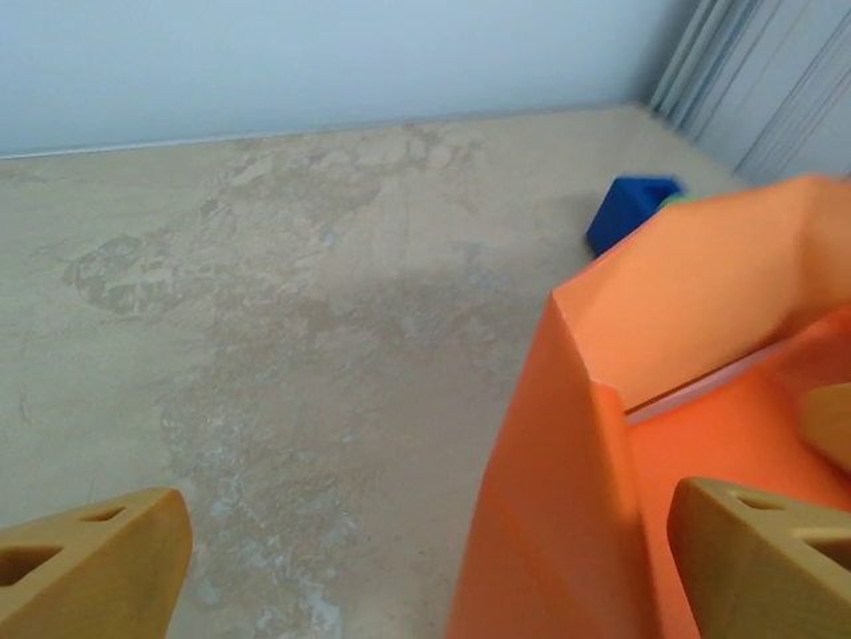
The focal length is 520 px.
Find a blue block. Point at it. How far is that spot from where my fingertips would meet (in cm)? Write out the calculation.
Where the fingertips would meet: at (424, 505), depth ≈ 9.4 cm
Blue block: at (633, 199), depth ≈ 39.2 cm
Forward = object depth − fingertip depth = 39.2 − 9.4 = 29.8 cm
Right of the fingertips ≈ 16.2 cm
Down from the fingertips ≈ -12.3 cm
Straight-line distance = √(forward² + right² + down²) = √(29.8² + 16.2² + (-12.3)²) = 36.1 cm
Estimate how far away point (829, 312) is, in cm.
17.6
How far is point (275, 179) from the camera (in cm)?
44.3
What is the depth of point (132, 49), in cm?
44.6
